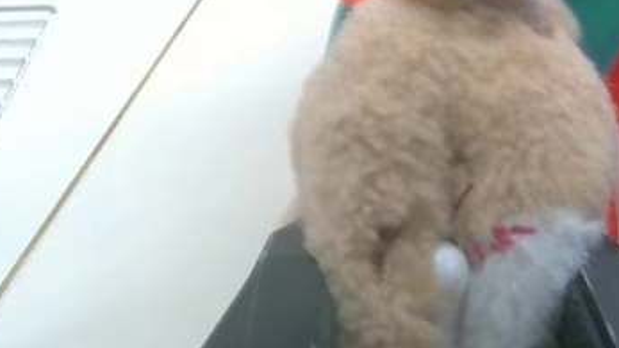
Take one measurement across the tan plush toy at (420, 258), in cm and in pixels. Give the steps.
Real size ≈ 2.8 cm
Opposite edges: (313, 258), (587, 258)
Size in pixels = 587 − 313 = 274 px
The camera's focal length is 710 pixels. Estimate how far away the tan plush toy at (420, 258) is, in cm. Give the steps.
Distance from the camera = focal length × real size ÷ size in pixels = 710 × 2.8 ÷ 274 = 7.3 cm
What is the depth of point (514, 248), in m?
0.07
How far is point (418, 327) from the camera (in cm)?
6.9
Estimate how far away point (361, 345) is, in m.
0.07
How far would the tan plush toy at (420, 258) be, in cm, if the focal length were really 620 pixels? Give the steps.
Distance from the camera = focal length × real size ÷ size in pixels = 620 × 2.8 ÷ 274 = 6.3 cm
